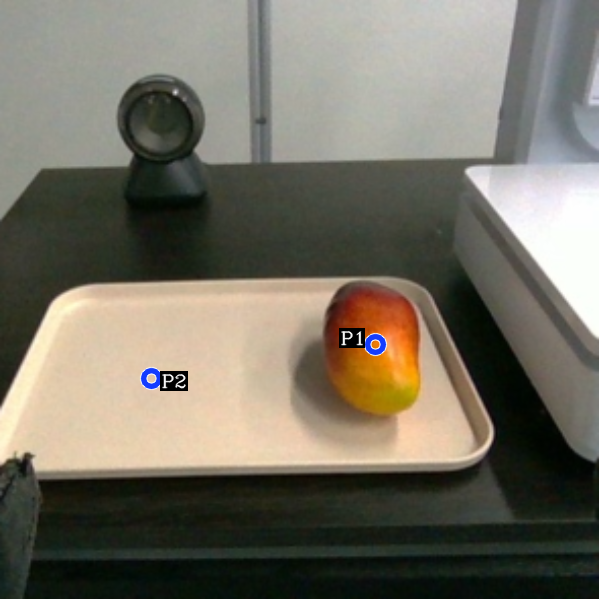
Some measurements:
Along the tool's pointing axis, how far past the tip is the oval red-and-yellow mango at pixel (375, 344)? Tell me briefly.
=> 27.8 centimetres or so.
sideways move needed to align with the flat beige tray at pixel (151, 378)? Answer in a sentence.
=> That's 7.6 centimetres left.
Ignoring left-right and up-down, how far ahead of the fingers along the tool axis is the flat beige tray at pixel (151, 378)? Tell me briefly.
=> The flat beige tray at pixel (151, 378): 32.1 centimetres.
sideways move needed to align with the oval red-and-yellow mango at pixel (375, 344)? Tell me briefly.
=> 6.9 centimetres right, approximately.
